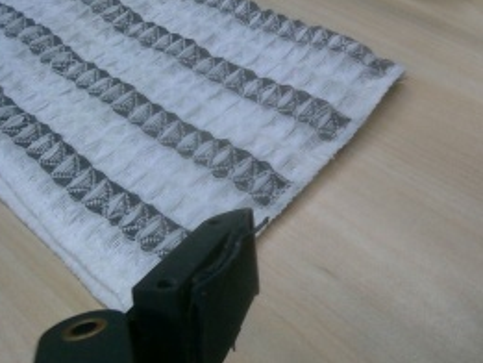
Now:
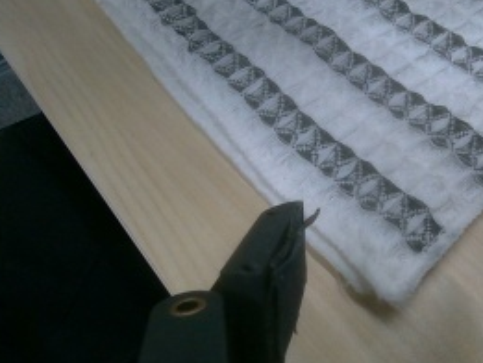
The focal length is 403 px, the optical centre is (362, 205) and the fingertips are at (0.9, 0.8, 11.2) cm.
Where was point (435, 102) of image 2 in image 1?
[222, 136]
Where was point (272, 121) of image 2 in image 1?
[68, 181]
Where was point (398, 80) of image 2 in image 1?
[190, 122]
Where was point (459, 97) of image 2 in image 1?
[246, 127]
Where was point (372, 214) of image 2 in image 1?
[150, 254]
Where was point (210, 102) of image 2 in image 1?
[9, 174]
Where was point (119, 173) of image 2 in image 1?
out of view
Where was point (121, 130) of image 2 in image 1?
out of view
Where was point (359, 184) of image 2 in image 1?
[145, 227]
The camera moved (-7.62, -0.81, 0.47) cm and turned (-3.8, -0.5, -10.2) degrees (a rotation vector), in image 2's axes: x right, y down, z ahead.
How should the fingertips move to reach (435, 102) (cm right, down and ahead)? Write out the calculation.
In image 1: (222, 136)
Lens distortion: small
Without the rotation = (222, 136) rotated by (3.8, 0.5, 10.2) degrees = (241, 85)
Shift in x = 241 − 435 = -194 px
Pixels from centre = 241 − 362 = -121 px
Depth = (focal length × move right − pixels from centre × move ahead) / shift = (403 × (-7.62) − (-121) × 0.47) / (-194) = (-3070.86 − (-56.87)) / (-194) = -3013.99 / (-194) = 15.5 cm
Right of the camera = (x − centre x) × depth / focal length = (435 − 362) × 15.5 / 403 = 2.8 cm
Down from the camera = (y − centre y) × depth / focal length = (102 − 205) × 15.5 / 403 = -4.0 cm
Offset = (right, down, depth) − fingertips = (2.8, -4.0, 15.5) − (0.9, 0.8, 11.2) = (1.9, -4.8, 4.3) cm
Between the fingers? no
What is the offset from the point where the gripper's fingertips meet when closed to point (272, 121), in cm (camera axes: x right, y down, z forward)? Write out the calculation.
In image 1: (68, 181)
Lens distortion: small
Without the rotation = (68, 181) rotated by (3.8, 0.5, 10.2) degrees = (82, 103)
Shift in x = 82 − 272 = -190 px
Pixels from centre = 82 − 362 = -280 px
Depth = (focal length × move right − pixels from centre × move ahead) / shift = (403 × (-7.62) − (-280) × 0.47) / (-190) = (-3070.86 − (-131.6)) / (-190) = -2939.26 / (-190) = 15.5 cm
Right of the camera = (x − centre x) × depth / focal length = (272 − 362) × 15.5 / 403 = -3.5 cm
Down from the camera = (y − centre y) × depth / focal length = (121 − 205) × 15.5 / 403 = -3.2 cm
Offset = (right, down, depth) − fingertips = (-3.5, -3.2, 15.5) − (0.9, 0.8, 11.2) = (-4.4, -4.0, 4.3) cm
Between the fingers? no
